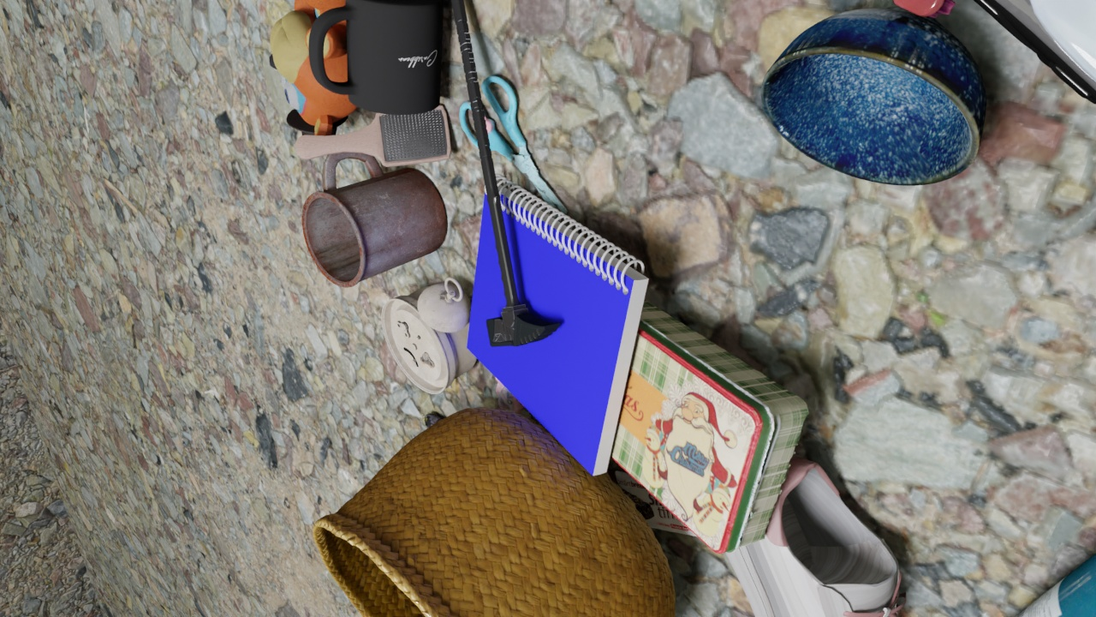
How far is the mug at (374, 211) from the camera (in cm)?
73.8
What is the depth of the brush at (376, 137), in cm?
69.1
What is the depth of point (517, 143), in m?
0.65
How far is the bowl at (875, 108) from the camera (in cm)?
42.0
